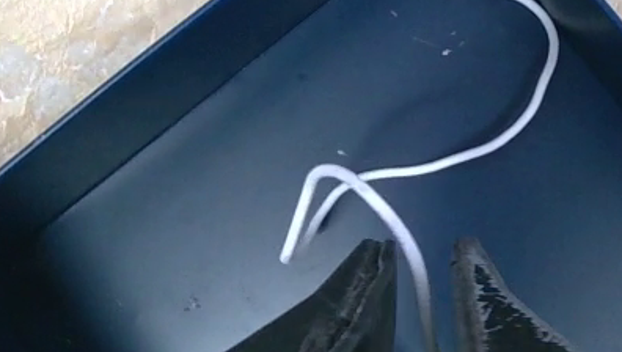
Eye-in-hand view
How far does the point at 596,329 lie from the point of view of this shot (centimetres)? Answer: 19.3 centimetres.
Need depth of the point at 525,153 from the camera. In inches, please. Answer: That's 7.7 inches.
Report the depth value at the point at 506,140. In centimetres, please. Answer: 19.6 centimetres or so.
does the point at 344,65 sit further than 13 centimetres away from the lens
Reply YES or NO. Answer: YES.
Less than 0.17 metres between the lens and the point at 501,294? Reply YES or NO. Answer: YES.
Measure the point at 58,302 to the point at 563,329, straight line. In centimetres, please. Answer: It's about 15.1 centimetres.
